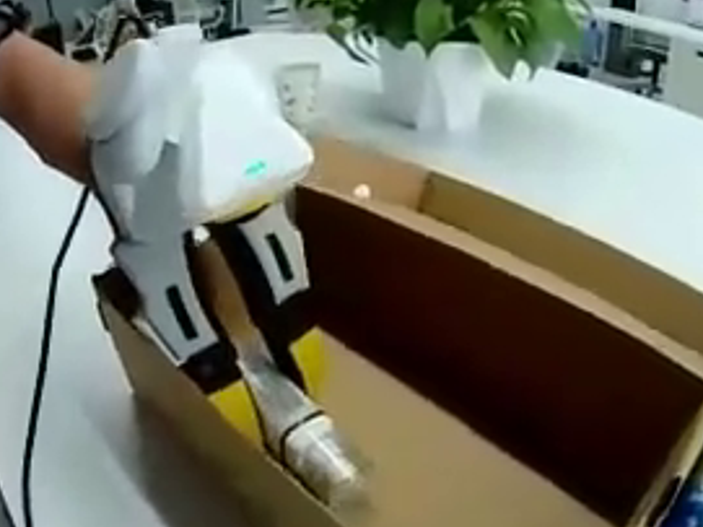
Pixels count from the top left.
Looking at this photo, what's the depth of the surface at <149, 336>? Use a full sentence. -> The depth of the surface at <149, 336> is 9.6 in.
For this photo, is the surface at <214, 58> or the surface at <675, 40> closer to the camera? Use a full sentence. -> Of the surface at <214, 58> and the surface at <675, 40>, the shallower in depth is the surface at <214, 58>.
Say how much deeper the surface at <133, 369> sits than the surface at <579, 336>. Use a full sentence. -> The distance from the camera to the surface at <133, 369> exceeds that to the surface at <579, 336> by 2.1 in.
For the log: distance between the surface at <133, 369> and the surface at <579, 336>? Use a full sentence. -> Going straight from the surface at <133, 369> to the surface at <579, 336> covers 9.6 in.
depth of the surface at <621, 123>
Use a full sentence. -> The z-distance from the camera to the surface at <621, 123> is 31.7 in.
